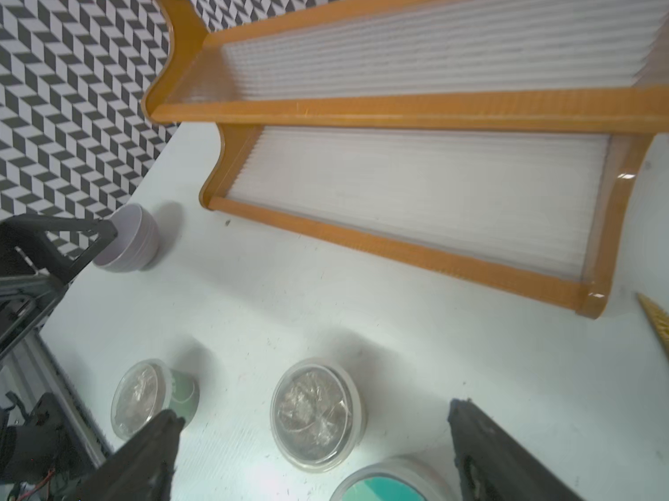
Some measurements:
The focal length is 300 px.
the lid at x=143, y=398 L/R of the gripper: Left
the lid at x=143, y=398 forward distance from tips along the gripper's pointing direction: 15.9 centimetres
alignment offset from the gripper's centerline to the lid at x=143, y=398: Left: 17.2 centimetres, down: 19.9 centimetres
